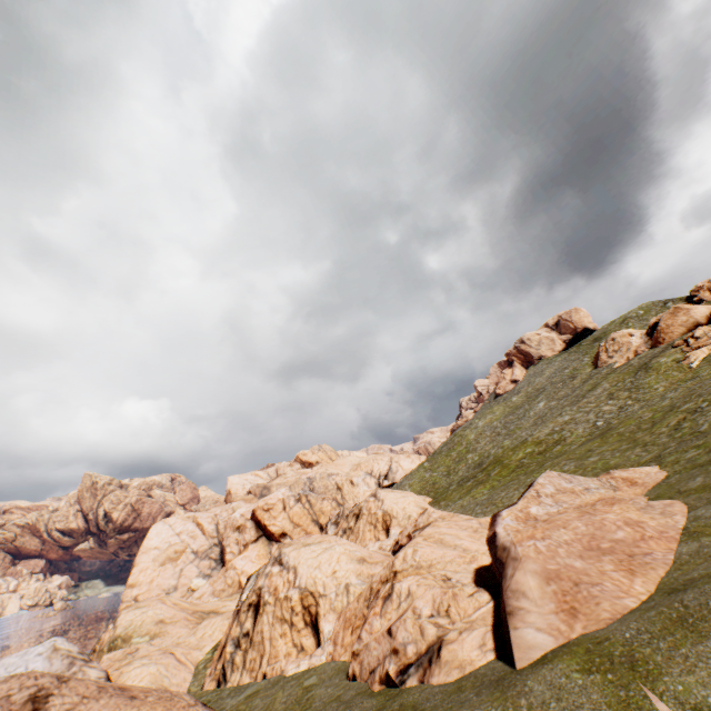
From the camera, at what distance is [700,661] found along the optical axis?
477cm

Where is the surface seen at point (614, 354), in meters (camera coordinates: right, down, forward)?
(52.26, -0.11, 71.62)

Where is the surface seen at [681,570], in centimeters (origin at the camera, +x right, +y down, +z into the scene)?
(764, 504, 833)

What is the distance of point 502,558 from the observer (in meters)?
11.6

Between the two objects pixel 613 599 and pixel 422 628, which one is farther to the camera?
pixel 422 628

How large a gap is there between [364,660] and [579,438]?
39.9m

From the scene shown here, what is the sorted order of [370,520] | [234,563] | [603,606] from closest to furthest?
[603,606] < [370,520] < [234,563]

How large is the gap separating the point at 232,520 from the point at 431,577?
236 feet

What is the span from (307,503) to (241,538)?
47.3 ft

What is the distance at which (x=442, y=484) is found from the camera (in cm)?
6862

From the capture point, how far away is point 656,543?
9.91 meters

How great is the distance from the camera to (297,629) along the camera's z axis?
1919 cm

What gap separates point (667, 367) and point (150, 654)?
206ft

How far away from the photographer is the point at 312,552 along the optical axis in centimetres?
2297

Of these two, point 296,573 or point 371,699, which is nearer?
point 371,699

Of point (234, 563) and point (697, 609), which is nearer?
point (697, 609)

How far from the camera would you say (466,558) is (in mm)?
17094

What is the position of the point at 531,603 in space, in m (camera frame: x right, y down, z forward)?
(4.16, 5.86, 8.39)

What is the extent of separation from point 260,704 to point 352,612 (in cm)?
492

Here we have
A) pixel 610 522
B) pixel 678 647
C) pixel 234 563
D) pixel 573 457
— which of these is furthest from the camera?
pixel 234 563

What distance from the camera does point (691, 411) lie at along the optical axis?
2580 centimetres

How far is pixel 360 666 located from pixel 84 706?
8801 mm

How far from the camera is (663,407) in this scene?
106 ft
